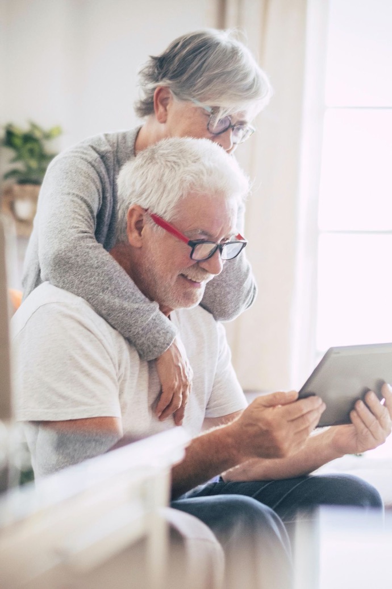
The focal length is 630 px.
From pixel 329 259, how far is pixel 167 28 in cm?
149

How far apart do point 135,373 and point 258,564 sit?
52 centimetres

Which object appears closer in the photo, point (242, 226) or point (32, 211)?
point (242, 226)

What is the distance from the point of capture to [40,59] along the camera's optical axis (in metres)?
3.37

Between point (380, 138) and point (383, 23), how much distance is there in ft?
1.89

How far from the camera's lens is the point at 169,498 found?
743 mm

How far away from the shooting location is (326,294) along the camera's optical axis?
337cm

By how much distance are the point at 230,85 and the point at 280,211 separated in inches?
65.6

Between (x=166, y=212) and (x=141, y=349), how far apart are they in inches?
10.9

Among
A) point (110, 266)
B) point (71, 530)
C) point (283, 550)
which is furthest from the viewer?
point (110, 266)

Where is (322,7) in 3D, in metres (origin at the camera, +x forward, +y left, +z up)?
(3.12, -0.63, 1.42)

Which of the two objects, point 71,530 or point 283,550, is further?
point 283,550

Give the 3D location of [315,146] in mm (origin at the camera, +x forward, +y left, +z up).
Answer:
(3215, -605, 750)

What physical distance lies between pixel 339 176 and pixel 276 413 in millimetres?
2484

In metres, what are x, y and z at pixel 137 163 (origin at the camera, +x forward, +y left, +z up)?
(1.32, 0.12, 0.27)

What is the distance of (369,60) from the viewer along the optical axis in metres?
3.30

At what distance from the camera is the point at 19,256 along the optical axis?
3.35 m

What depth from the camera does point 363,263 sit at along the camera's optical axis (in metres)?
3.39

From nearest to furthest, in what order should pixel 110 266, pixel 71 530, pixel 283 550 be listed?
pixel 71 530
pixel 283 550
pixel 110 266

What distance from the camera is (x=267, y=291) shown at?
10.2 ft

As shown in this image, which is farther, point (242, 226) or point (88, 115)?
point (88, 115)

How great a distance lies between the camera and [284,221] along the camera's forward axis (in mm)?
3123

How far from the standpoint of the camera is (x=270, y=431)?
1.08 metres
